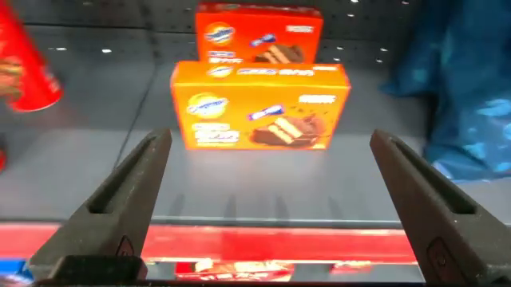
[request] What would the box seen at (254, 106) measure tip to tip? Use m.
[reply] About 0.176 meters.
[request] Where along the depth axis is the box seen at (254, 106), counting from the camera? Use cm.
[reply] About 27.2 centimeters.
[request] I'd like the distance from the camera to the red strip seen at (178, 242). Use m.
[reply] About 0.268 meters.
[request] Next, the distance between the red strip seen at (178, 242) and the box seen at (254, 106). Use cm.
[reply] About 16.0 centimeters.
